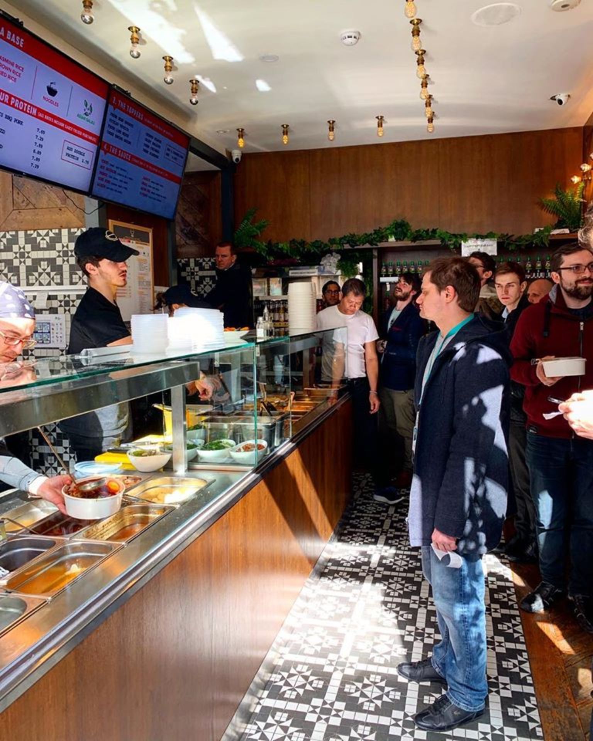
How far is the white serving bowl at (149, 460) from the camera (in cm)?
236.7
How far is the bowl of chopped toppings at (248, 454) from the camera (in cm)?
260.4
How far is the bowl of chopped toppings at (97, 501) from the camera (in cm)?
187.4
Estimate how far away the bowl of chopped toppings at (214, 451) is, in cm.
254.5
